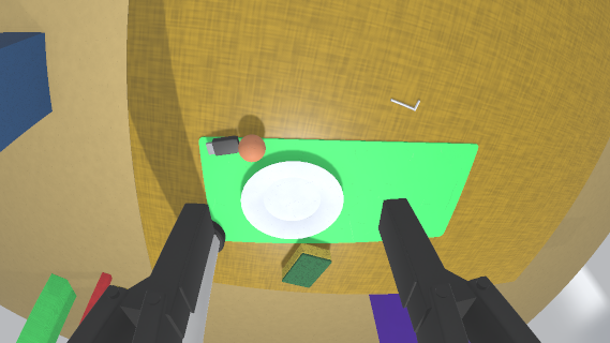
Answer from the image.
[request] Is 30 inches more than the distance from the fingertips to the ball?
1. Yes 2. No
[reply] 1
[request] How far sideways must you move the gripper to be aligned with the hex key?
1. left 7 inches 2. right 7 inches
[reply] 2
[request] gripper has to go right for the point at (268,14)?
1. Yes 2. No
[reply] 2
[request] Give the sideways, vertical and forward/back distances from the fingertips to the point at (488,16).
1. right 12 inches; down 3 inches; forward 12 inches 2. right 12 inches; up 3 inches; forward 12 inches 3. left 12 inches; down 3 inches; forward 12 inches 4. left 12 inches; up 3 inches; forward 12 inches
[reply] 2
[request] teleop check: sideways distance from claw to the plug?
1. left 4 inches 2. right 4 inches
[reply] 1
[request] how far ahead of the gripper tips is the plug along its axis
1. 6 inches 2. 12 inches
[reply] 2
